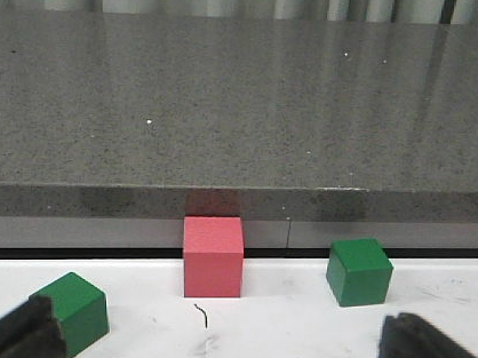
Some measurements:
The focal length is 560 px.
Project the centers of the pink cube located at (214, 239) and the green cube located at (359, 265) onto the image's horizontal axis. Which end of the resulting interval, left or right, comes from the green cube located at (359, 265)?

right

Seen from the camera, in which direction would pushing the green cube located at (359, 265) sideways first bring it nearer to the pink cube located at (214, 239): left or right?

left

